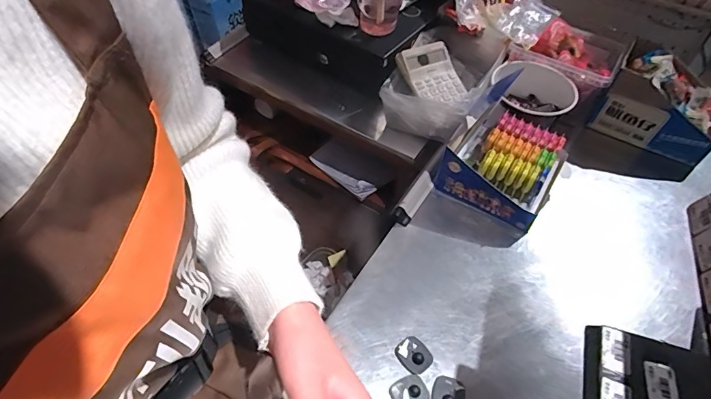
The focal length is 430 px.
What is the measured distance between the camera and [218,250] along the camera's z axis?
349 millimetres

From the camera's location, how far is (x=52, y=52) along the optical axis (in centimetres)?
18.6

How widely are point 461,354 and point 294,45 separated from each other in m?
0.74

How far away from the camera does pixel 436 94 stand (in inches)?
33.20

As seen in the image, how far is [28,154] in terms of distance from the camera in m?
0.17

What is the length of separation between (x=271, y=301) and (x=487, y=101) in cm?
58.0

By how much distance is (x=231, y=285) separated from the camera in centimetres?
34.7

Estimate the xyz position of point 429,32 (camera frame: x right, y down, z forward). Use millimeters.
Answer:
(158, -364, 928)

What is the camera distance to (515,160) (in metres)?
0.70

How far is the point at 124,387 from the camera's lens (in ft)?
0.74

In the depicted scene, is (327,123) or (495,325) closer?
(495,325)

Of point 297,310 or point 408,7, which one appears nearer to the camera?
point 297,310

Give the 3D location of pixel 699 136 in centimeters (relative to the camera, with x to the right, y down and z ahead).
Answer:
(62.5, -11.6, 80.9)

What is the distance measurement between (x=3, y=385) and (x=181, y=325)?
97 mm

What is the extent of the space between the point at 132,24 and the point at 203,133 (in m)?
0.16

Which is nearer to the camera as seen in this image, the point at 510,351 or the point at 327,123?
the point at 510,351

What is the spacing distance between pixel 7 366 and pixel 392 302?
52.0 cm

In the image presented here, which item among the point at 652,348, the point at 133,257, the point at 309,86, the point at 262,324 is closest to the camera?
the point at 133,257

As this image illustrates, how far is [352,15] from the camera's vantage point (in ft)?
2.94

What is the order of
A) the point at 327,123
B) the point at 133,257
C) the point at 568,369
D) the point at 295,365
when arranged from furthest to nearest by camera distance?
the point at 327,123
the point at 568,369
the point at 295,365
the point at 133,257

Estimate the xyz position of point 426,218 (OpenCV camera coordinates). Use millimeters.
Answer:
(122, 34, 750)

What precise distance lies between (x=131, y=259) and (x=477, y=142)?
71.1cm

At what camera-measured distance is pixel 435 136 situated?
0.81 metres
